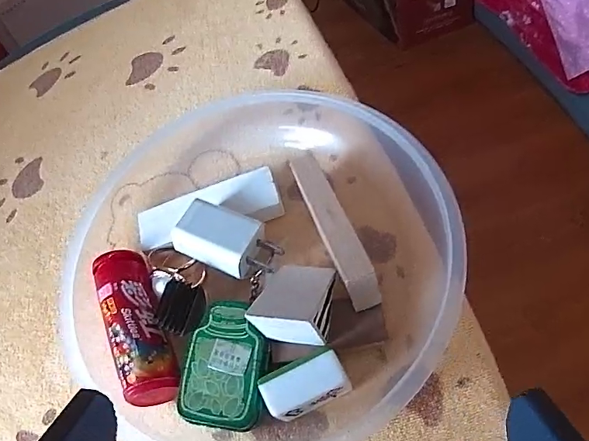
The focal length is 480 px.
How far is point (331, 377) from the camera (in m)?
0.21
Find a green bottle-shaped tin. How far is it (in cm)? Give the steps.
Location: (223, 368)
Endpoints: (215, 427), (237, 301)
Size in the image = √((237 - 215)² + (427 - 301)²) = 128 px
Real size ≈ 6.5 cm
Depth = focal length · real size / size in the image = 480 · 6.5 / 128 = 24.4 cm
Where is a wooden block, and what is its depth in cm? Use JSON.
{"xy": [335, 232], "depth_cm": 23.2}
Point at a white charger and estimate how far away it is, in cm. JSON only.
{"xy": [219, 240], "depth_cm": 24.8}
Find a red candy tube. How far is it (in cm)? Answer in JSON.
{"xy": [129, 325], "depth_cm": 24.0}
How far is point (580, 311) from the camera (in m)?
0.90
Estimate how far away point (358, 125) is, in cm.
28.3
